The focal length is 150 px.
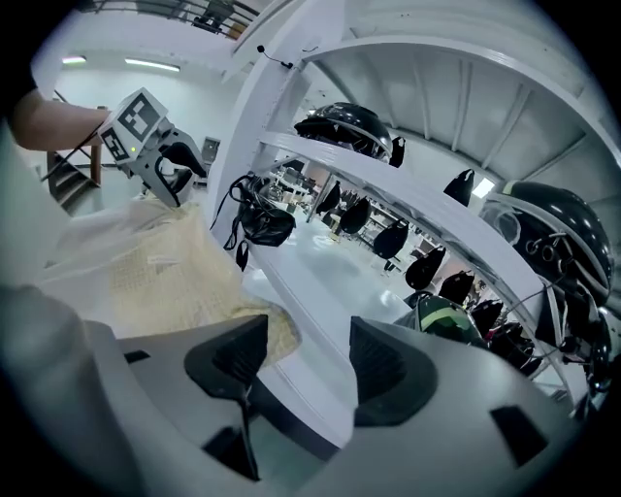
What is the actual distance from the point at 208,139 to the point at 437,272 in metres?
4.716

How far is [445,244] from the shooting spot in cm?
56.4

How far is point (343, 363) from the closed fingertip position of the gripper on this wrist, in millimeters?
352

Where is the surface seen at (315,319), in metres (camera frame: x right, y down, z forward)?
(0.015, 0.221, 0.409)

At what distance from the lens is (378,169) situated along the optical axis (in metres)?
0.252

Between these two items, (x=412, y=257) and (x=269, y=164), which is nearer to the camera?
(x=269, y=164)

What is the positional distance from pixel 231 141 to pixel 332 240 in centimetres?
83.7

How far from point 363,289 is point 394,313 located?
18.6 centimetres

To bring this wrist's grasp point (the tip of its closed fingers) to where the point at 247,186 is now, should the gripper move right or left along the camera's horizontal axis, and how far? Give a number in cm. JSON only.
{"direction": "left", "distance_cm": 23.1}

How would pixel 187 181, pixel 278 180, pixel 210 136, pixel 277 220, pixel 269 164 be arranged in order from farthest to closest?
pixel 278 180 → pixel 210 136 → pixel 269 164 → pixel 277 220 → pixel 187 181

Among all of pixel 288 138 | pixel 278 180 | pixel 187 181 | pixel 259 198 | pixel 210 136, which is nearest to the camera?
pixel 187 181

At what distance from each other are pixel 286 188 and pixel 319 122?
5.036 m

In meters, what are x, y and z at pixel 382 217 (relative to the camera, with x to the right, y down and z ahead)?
(2.700, -1.033, 5.129)

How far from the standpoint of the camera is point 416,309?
400mm

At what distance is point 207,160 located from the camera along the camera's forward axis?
302.2 centimetres

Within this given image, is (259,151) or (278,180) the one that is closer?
(259,151)

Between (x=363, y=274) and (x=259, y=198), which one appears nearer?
(x=259, y=198)

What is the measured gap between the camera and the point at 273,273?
1.682 ft

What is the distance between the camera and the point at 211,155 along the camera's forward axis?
301.1 centimetres

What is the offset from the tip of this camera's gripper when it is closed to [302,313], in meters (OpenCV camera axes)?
(-0.018, 0.151, 0.314)

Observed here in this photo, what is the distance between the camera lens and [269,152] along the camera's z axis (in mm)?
597

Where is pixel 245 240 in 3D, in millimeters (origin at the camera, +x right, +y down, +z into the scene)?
(-277, -22, 589)

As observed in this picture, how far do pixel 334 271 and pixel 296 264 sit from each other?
0.194m

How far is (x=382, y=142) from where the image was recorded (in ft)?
1.399

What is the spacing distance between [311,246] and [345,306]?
1.309 ft

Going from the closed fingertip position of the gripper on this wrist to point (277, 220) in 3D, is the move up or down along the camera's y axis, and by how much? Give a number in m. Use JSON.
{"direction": "up", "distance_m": 0.150}

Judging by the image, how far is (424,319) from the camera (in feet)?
1.128
